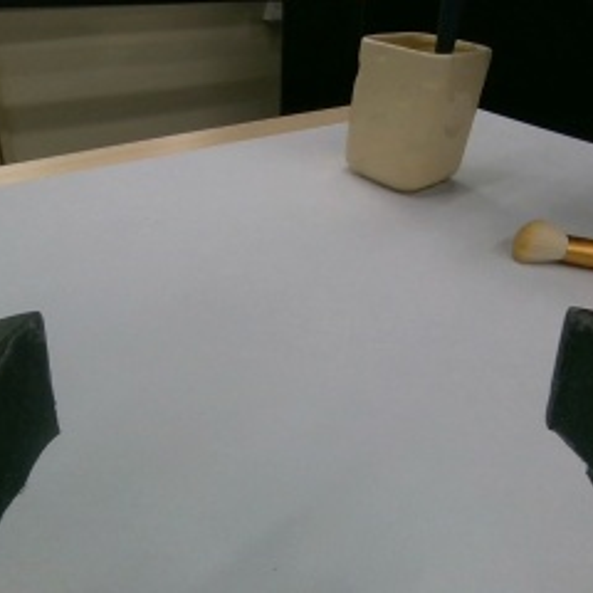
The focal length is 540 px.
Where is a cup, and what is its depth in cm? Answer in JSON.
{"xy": [411, 109], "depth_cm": 40.3}
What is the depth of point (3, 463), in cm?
7.7
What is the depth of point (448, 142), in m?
0.427
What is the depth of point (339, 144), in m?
0.536
